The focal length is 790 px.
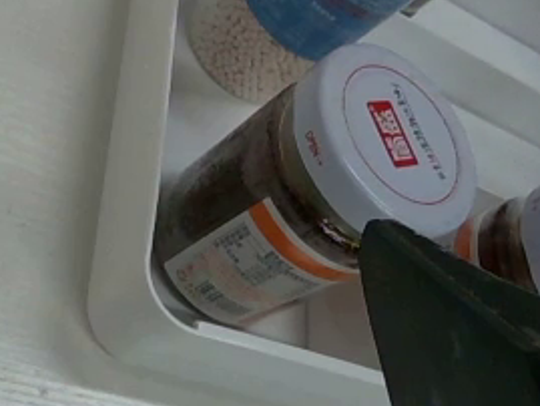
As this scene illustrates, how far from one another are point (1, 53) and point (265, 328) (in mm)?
140

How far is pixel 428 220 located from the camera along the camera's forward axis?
0.223 meters

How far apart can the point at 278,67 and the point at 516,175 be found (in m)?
0.181

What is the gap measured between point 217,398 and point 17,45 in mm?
146

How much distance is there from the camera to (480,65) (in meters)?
0.409

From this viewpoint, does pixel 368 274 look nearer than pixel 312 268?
Yes

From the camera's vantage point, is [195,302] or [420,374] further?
[195,302]

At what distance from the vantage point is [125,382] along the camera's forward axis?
0.833 ft

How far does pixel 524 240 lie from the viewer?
26.1 cm

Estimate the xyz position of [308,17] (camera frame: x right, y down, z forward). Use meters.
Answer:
(0.014, -0.069, 0.291)

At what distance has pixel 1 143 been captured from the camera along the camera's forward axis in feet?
0.846

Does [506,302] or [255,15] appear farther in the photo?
[255,15]

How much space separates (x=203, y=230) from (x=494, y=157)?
0.235 m

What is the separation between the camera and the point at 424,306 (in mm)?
119

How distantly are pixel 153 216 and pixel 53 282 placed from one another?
0.152 ft

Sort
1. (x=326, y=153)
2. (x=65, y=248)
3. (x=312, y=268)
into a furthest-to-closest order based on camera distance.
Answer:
1. (x=65, y=248)
2. (x=312, y=268)
3. (x=326, y=153)

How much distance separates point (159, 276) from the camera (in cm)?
27.4

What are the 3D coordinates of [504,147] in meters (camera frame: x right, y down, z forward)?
(0.125, -0.031, 0.445)

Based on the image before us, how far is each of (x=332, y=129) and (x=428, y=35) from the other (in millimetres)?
198

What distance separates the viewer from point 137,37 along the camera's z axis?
0.969 feet

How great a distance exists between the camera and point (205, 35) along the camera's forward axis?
32.3 centimetres

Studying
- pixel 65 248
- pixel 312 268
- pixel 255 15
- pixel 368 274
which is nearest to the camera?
pixel 368 274

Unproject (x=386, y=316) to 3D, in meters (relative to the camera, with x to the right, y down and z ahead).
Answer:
(0.019, 0.019, 0.139)
